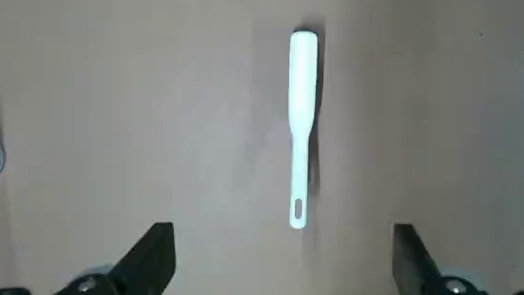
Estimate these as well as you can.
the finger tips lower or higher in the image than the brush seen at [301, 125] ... Lower.
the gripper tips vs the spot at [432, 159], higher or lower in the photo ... Lower.
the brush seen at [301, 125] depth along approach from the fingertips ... 15.1 inches.
